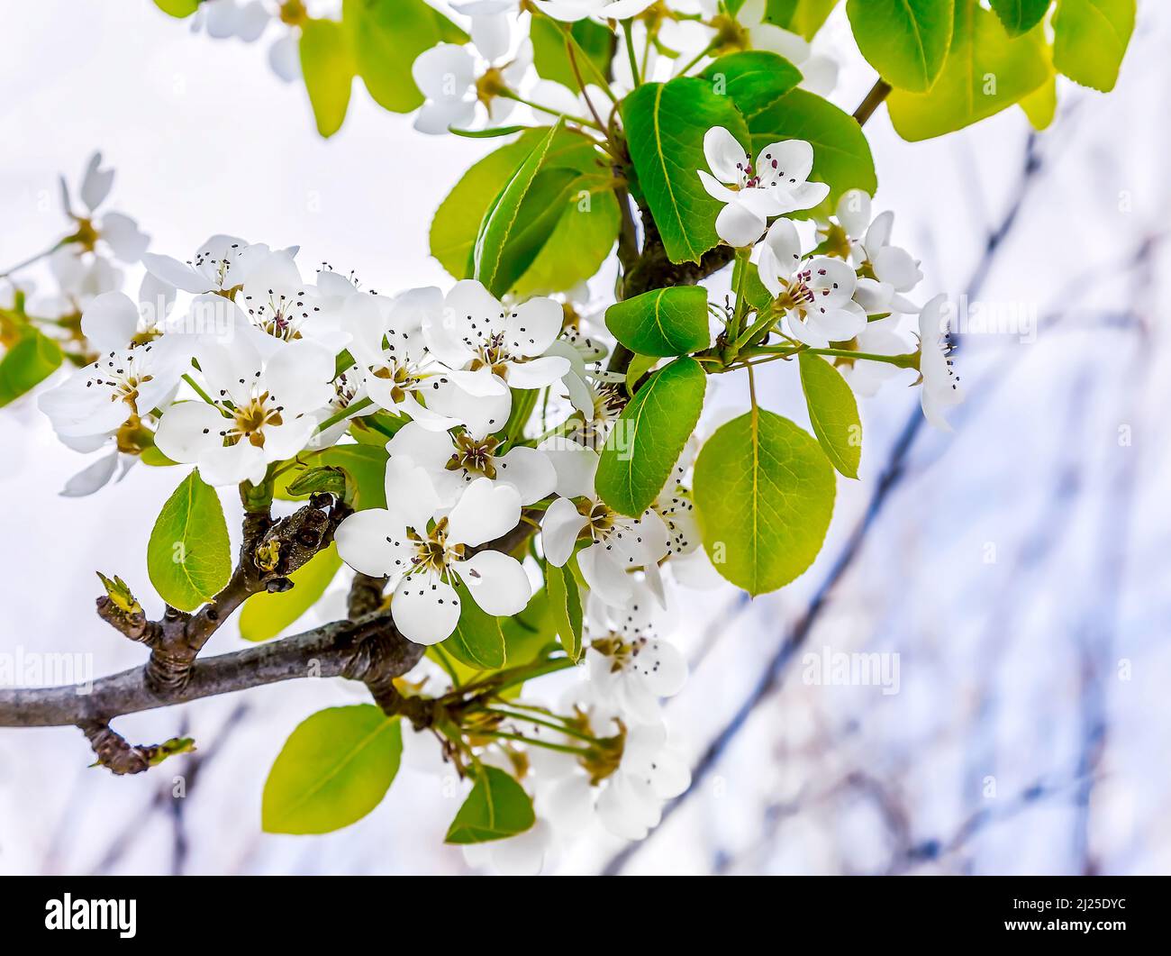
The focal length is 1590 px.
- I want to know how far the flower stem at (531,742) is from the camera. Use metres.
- about 0.296 meters
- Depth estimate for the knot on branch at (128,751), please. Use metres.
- about 0.261 meters
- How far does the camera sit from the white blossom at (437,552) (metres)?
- about 0.237 meters
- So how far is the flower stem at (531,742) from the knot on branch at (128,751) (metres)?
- about 0.074 meters
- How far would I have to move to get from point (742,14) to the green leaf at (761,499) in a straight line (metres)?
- about 0.084 meters
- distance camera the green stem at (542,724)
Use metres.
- about 0.295 meters
